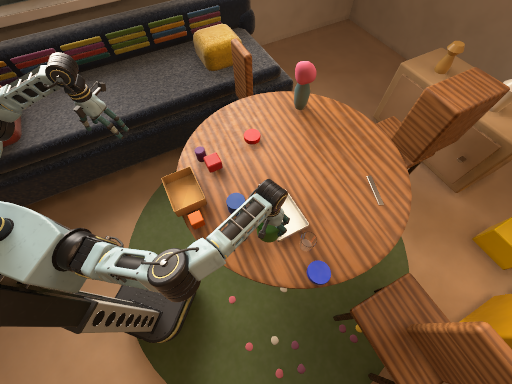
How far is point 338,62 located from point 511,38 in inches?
62.62

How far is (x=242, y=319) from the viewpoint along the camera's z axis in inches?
65.06

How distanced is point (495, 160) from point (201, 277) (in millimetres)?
2266

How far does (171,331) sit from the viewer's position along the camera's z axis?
141.2 centimetres

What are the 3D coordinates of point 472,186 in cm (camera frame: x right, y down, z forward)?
(195.4, -5.0, 216.6)

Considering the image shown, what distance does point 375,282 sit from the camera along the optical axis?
1.76 m

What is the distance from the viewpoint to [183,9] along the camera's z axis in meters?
2.20

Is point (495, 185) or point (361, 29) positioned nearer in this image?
point (495, 185)

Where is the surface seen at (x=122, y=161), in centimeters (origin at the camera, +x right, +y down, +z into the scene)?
(-116.1, -26.5, 208.7)

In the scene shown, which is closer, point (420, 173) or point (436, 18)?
point (420, 173)

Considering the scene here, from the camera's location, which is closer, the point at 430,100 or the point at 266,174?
the point at 266,174

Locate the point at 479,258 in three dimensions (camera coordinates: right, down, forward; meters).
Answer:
(1.721, 0.512, 1.848)

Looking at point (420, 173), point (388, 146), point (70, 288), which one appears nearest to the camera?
point (70, 288)

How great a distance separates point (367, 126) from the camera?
147.5 centimetres

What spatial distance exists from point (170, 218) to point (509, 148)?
100.41 inches

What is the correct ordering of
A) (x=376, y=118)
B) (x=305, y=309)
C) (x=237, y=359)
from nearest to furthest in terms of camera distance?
(x=237, y=359)
(x=305, y=309)
(x=376, y=118)

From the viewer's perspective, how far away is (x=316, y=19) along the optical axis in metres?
3.42

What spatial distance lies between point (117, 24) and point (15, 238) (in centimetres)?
221.4

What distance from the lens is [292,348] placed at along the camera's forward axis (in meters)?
1.56

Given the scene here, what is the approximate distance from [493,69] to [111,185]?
389.6cm

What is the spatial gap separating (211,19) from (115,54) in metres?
0.96

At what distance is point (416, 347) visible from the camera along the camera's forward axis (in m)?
1.17

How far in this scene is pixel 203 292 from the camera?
1.74m
